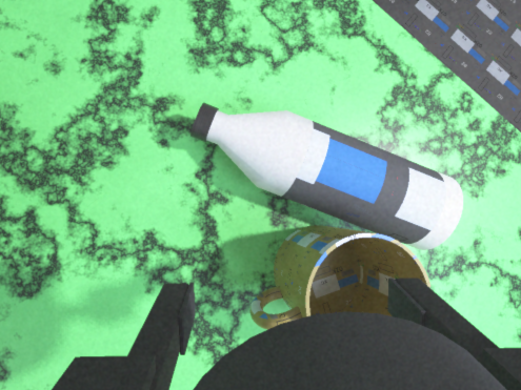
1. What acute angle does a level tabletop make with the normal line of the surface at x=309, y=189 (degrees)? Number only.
44
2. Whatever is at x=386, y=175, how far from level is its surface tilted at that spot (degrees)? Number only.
11
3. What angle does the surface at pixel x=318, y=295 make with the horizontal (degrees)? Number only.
0
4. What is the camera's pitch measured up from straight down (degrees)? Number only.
10
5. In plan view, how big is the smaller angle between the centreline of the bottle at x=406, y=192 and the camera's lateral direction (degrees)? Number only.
20
